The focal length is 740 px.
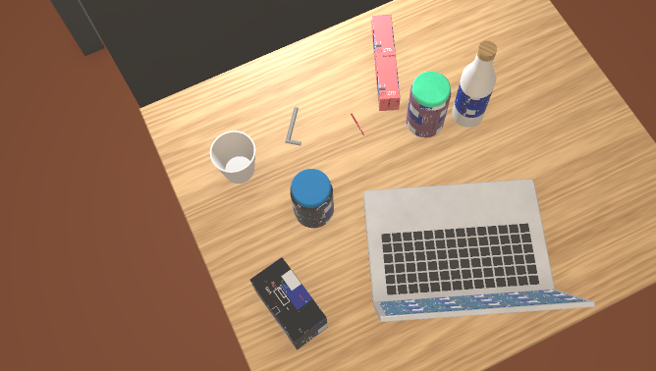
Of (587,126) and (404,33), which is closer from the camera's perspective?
(587,126)

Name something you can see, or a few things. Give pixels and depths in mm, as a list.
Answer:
- cup (234, 156): 1396 mm
- box (385, 63): 1414 mm
- laptop (460, 251): 1307 mm

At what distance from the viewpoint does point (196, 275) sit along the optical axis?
2180 millimetres

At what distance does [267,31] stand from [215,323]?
0.887 metres

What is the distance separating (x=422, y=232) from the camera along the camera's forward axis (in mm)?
1323

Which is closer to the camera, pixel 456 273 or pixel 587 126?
pixel 456 273

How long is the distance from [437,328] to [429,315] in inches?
7.70

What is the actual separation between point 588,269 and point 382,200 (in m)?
0.380

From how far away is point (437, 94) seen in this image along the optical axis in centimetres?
128.6

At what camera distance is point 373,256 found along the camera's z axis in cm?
130.9

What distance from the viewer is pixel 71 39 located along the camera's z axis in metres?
2.504

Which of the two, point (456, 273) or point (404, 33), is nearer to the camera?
point (456, 273)

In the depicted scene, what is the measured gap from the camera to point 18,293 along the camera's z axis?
7.136ft

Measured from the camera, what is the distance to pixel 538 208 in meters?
1.333

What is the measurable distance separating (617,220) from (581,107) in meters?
0.232

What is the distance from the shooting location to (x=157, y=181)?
7.536ft

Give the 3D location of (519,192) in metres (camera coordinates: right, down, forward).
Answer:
(0.348, 0.013, 1.346)

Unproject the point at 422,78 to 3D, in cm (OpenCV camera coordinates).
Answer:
(16.7, -19.0, 130.0)
